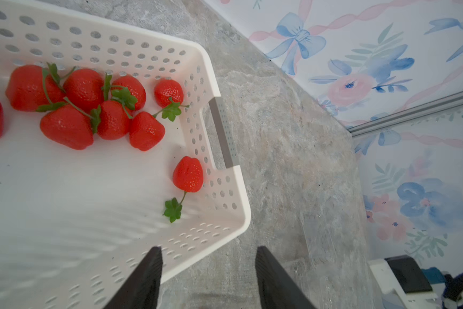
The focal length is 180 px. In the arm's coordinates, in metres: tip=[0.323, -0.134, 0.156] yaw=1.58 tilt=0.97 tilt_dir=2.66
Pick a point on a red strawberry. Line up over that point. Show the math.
Red strawberry: pixel (168, 88)
Where the gripper would land: (139, 236)
Gap right in the picture ≈ 0.006 m
Gap up in the picture ≈ 0.167 m
Picture right, in the arm's axes = (cos(yaw), sin(yaw)) = (cos(1.58), sin(1.58)) = (-0.009, 1.000)
Picture up, in the arm's axes = (-sin(yaw), cos(yaw)) = (-1.000, -0.009)
Move = gap right × picture right + gap up × picture up = 0.006 × (-0.009, 1.000) + 0.167 × (-1.000, -0.009) = (-0.167, 0.004) m
Target = tip + move = (0.323, -0.134) + (-0.167, 0.004) = (0.156, -0.130) m
Length of the move = √((-0.167)² + 0.004²) = 0.167 m
Lined up to begin with (within 0.02 m)? 0.167 ≥ 0.02, so no
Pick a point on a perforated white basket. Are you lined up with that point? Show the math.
Perforated white basket: pixel (61, 221)
Where the gripper would land: (139, 236)
Gap right in the picture ≈ -0.074 m
Gap up in the picture ≈ 0.015 m
Picture right, in the arm's axes = (cos(yaw), sin(yaw)) = (cos(1.58), sin(1.58)) = (-0.009, 1.000)
Picture up, in the arm's axes = (-sin(yaw), cos(yaw)) = (-1.000, -0.009)
Move = gap right × picture right + gap up × picture up = -0.074 × (-0.009, 1.000) + 0.015 × (-1.000, -0.009) = (-0.014, -0.074) m
Target = tip + move = (0.323, -0.134) + (-0.014, -0.074) = (0.309, -0.208) m
Length of the move = √((-0.014)² + (-0.074)²) = 0.075 m
Lined up (within 0.02 m)? 0.075 ≥ 0.02, so no
